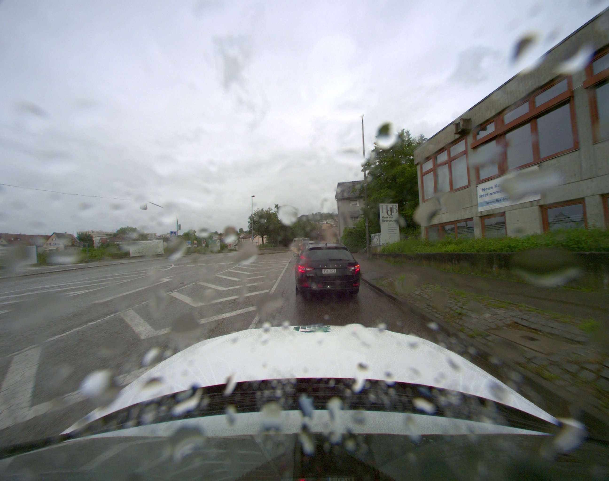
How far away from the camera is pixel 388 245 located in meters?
14.2

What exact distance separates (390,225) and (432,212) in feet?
9.19

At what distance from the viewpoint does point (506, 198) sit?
356 inches

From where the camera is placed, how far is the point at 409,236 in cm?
1335

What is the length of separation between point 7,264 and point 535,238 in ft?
124

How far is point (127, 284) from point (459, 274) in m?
12.3

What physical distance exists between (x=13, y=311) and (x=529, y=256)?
12971 mm

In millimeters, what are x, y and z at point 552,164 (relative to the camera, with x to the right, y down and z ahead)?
(8075, -2455, 7559)

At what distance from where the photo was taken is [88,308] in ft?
18.4

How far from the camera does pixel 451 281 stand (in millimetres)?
6518

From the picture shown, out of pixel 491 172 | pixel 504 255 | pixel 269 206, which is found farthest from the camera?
pixel 269 206

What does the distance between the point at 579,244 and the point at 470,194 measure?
20.0ft

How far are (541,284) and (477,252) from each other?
83.8 inches

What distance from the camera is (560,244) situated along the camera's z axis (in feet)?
18.4

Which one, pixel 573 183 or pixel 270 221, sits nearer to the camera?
pixel 573 183

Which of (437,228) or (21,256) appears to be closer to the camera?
(437,228)

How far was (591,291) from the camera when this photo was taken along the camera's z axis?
4708mm

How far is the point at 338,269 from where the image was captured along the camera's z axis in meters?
5.34

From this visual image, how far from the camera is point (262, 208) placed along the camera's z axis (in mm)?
44517

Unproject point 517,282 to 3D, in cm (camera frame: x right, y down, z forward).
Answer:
(545, 113, 594)

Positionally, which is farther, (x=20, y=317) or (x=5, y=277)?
(x=5, y=277)

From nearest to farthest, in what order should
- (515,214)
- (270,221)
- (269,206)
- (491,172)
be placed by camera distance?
(515,214) → (491,172) → (270,221) → (269,206)

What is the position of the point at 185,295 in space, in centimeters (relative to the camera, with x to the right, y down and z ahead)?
(-360, 163, 664)
